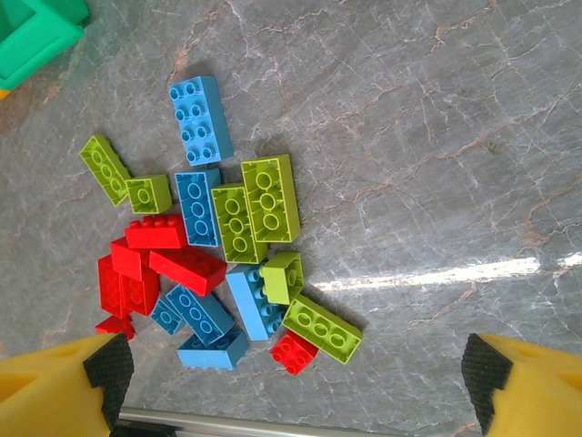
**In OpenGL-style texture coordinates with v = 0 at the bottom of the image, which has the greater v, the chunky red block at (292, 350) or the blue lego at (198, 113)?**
the blue lego

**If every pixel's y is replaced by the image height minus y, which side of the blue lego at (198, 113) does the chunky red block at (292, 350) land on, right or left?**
right

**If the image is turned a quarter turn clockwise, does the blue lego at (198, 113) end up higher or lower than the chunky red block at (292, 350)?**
higher

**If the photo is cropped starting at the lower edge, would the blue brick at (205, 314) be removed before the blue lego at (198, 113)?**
yes

